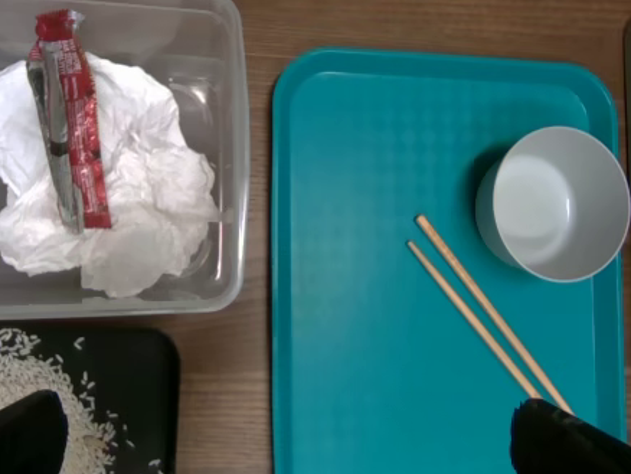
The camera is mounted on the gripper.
Scanning this photo from bottom to top, which of the red wrapper or the cup do you reach last? -> the red wrapper
Leave the rightmost of the two items and take the other. Which one gets taken, the red wrapper or the cup? -> the red wrapper
If the red wrapper tows the cup behind it, which way is the pair heading in the image, right or left? -> left
Is `depth(the red wrapper) - depth(the cup)` positive or negative? -> negative
Would the red wrapper lead if the red wrapper and the cup got reeled in toward the camera together? -> yes
